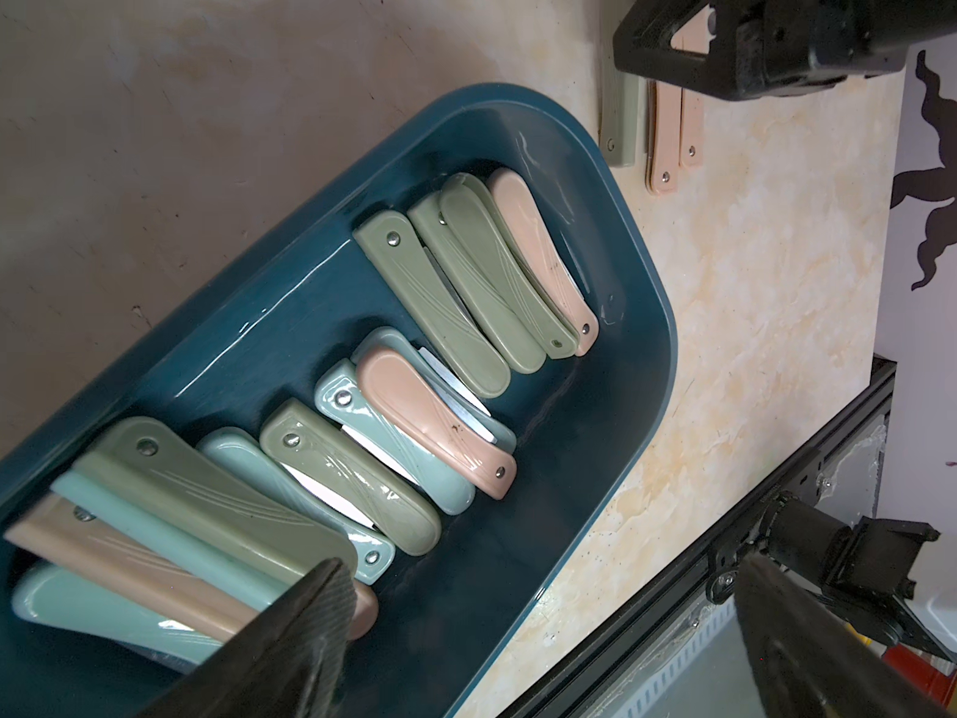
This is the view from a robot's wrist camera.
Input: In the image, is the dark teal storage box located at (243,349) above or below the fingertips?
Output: above
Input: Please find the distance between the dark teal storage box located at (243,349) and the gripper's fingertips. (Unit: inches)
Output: 5.4
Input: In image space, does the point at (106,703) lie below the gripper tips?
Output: yes
